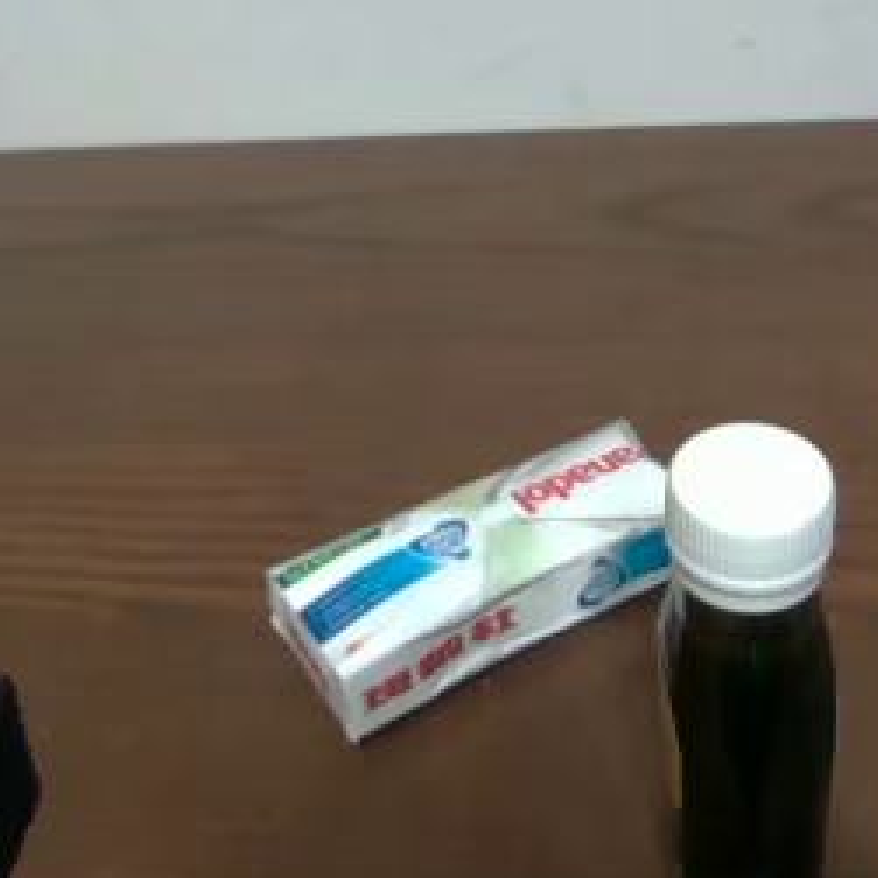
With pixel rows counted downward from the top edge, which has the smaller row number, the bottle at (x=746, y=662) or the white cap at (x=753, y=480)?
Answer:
the white cap
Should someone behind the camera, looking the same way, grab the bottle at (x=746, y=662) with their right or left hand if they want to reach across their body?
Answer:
left
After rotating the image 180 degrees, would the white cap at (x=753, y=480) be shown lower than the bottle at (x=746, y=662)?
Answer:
yes
